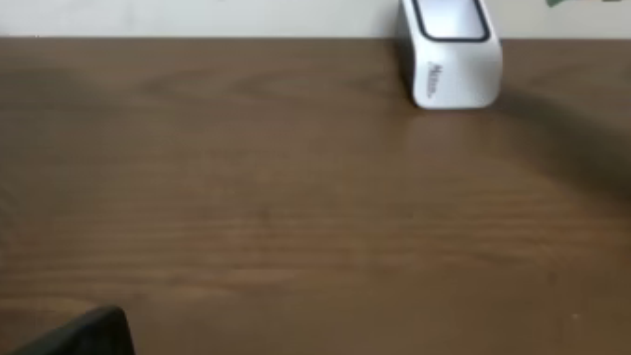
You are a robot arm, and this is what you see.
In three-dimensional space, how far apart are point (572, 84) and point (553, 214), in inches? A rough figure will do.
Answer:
Roughly 9in.
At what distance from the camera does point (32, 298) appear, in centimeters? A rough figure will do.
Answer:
Roughly 40cm.
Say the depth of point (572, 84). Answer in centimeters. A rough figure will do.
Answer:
Roughly 64cm.
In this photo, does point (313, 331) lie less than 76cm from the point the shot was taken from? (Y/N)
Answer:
Y.
